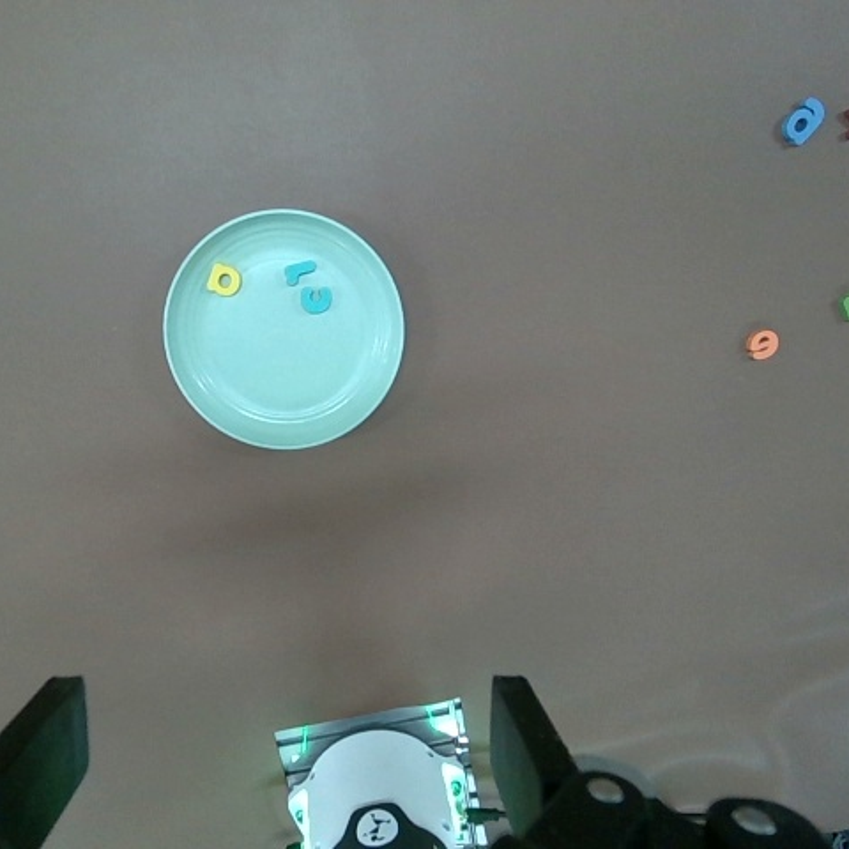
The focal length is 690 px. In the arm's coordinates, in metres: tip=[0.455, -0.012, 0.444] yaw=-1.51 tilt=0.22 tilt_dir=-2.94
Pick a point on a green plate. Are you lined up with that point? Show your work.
Green plate: at (283, 361)
Going straight down, the gripper lands at: (303, 347)
Error right in the picture ~ -0.018 m
Error up in the picture ~ -0.012 m
Picture right, in the arm's axes = (cos(yaw), sin(yaw)) = (cos(-1.51), sin(-1.51)) = (0.061, -0.998)
Picture up, in the arm's axes = (-sin(yaw), cos(yaw)) = (0.998, 0.061)
Move = error right * picture right + error up * picture up = -0.018 * (0.061, -0.998) + (-0.012) * (0.998, 0.061) = (-0.013, 0.017) m
Goal = tip + move = (0.455, -0.012) + (-0.013, 0.017) = (0.442, 0.005) m
Length of the move = sqrt((-0.013)**2 + 0.017**2) = 0.021 m
Lined up (within 0.02 m)? 0.021 >= 0.02, so no
